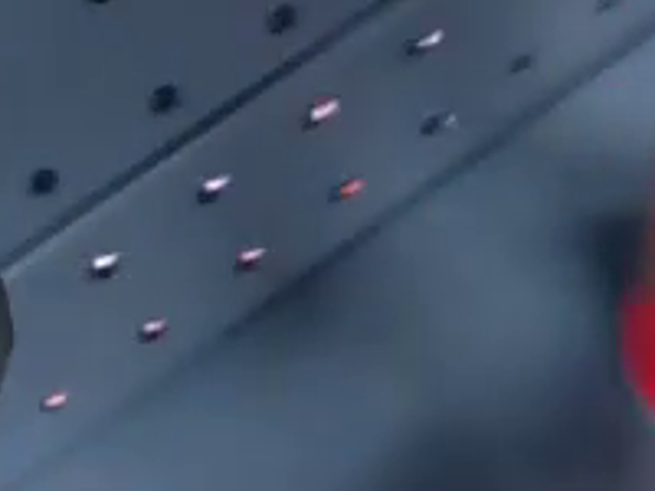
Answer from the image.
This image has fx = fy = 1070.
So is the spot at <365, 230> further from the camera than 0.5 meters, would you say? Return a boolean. false
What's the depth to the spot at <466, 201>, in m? Looking through the camera, the spot at <466, 201> is about 0.251 meters away.
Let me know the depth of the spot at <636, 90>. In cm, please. The camera sees the spot at <636, 90> at a depth of 26.2 centimeters.
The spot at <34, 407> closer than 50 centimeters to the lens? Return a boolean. true
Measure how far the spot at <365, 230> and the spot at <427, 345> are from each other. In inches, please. distance from the spot at <365, 230> to the spot at <427, 345> is roughly 1.3 inches
